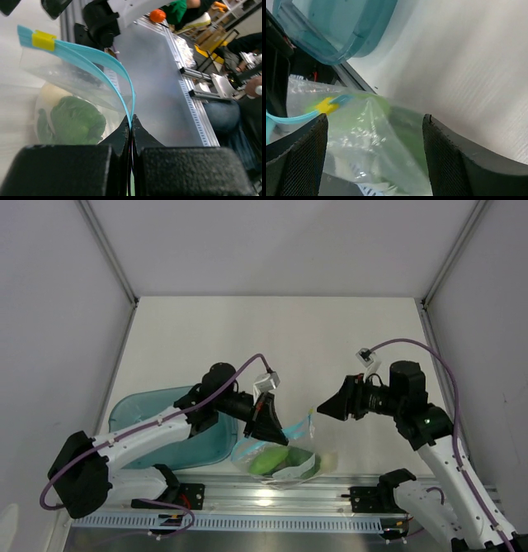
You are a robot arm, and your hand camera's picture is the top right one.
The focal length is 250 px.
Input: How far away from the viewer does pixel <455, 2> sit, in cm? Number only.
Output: 37.4
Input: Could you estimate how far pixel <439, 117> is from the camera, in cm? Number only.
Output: 37.7
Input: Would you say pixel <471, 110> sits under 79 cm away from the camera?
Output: yes
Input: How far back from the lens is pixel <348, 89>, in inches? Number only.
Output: 18.7
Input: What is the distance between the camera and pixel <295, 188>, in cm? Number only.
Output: 8.8
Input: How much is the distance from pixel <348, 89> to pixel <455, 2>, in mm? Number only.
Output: 240
